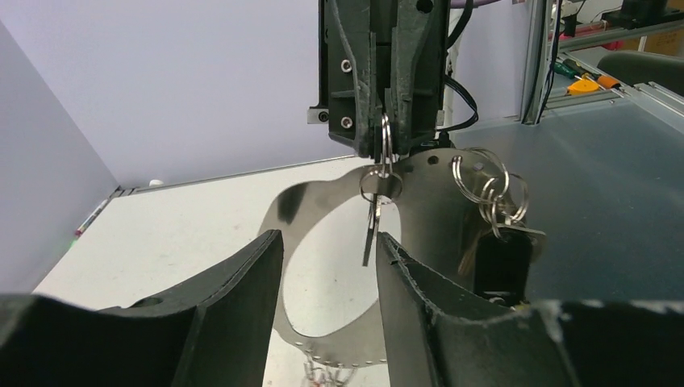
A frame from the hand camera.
[request] For this photo, is the surface at [613, 261] or the surface at [548, 105] closer to the camera?
[reply] Pretty sure it's the surface at [613, 261].
[request] So how far away from us is the surface at [275, 126] in this picture, in inches? No need to be exact.
[reply] I'd say 32 inches.
[request] Given the surface at [570, 237] and the surface at [581, 128], return the one farther from the camera.
[reply] the surface at [581, 128]
[request] Estimate depth: the surface at [65, 216]. Measure in inches. No need to be exact.
[reply] 31 inches from the camera.
[request] the depth at the surface at [335, 172], in inches? No need to be exact.
[reply] 30 inches from the camera.
